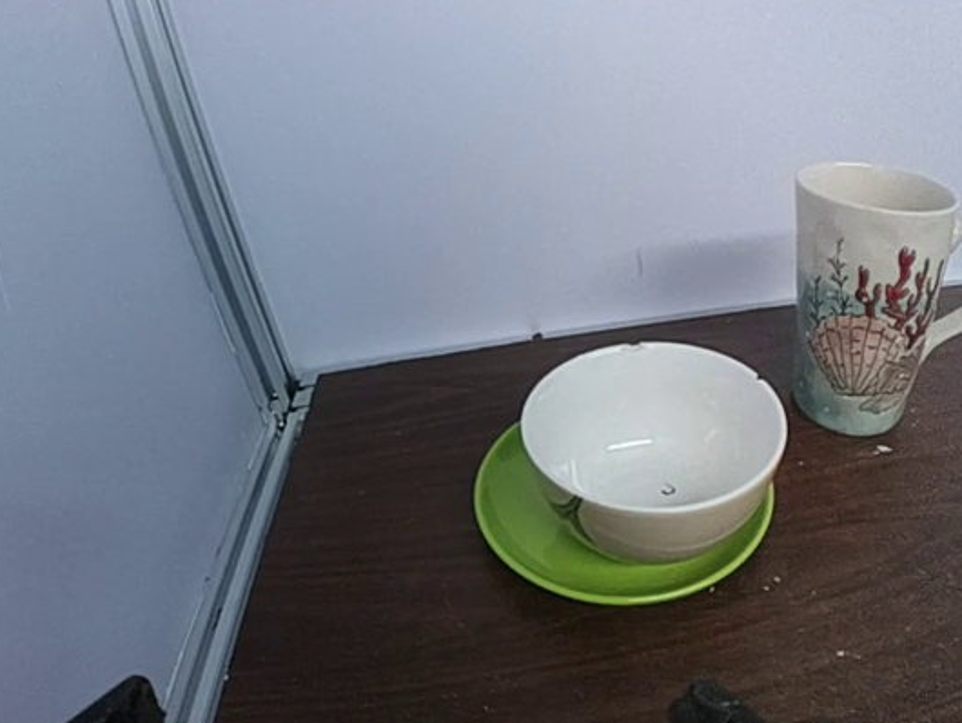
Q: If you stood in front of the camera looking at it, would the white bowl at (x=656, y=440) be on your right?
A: no
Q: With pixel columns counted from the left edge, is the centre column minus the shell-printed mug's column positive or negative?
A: negative
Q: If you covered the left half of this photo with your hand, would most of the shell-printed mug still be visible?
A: yes
